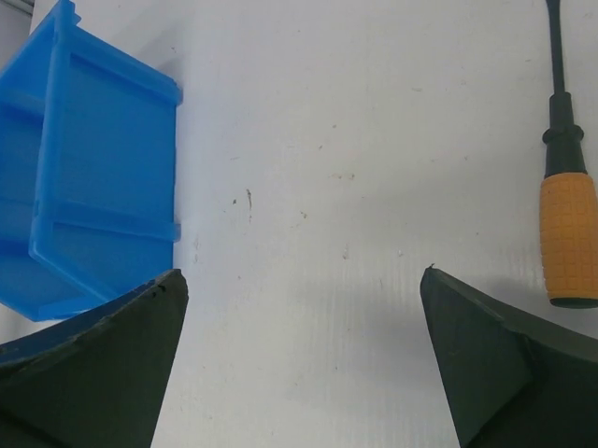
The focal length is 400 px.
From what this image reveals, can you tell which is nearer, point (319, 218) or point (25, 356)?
point (25, 356)

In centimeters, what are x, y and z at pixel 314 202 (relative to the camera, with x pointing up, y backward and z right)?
(1.5, -26.9, 1.0)

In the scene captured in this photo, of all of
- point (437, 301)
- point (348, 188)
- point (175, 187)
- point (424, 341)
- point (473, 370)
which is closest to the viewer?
point (473, 370)

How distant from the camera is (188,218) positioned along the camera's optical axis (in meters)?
0.35

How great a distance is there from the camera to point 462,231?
20.5 centimetres

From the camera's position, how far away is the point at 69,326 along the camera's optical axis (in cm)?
9.4

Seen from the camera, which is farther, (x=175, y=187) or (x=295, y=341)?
(x=175, y=187)

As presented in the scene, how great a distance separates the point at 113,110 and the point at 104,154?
42 millimetres

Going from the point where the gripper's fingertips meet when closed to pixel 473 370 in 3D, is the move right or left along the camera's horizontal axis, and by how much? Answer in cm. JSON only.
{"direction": "right", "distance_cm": 4.3}

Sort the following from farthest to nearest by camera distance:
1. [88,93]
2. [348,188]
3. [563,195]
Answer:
[88,93], [348,188], [563,195]

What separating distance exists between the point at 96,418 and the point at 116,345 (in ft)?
0.05

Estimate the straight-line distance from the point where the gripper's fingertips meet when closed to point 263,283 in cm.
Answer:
14.1

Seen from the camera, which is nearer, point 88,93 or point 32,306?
point 88,93

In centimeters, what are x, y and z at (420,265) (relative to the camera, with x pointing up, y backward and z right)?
(-2.2, -21.6, 6.6)

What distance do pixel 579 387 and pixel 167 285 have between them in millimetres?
110

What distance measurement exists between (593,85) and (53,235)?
32.2 centimetres

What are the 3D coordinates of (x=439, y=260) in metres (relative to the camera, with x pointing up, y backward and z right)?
(-0.019, -0.210, 0.074)

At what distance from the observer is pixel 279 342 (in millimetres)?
267

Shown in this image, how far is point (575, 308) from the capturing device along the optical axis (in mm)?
169

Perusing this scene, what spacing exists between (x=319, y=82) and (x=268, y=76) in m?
0.06

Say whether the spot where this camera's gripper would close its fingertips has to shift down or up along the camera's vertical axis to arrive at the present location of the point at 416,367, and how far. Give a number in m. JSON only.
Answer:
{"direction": "down", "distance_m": 0.056}

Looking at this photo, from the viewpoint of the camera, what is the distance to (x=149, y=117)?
1.198 feet

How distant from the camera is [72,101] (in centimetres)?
31.0

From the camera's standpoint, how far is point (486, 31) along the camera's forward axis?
0.705 ft

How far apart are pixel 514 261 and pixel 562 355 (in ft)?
0.43

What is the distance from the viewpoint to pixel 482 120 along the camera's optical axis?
20.8 cm

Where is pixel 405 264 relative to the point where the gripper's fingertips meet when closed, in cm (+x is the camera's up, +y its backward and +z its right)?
(-0.3, -7.2, 5.7)
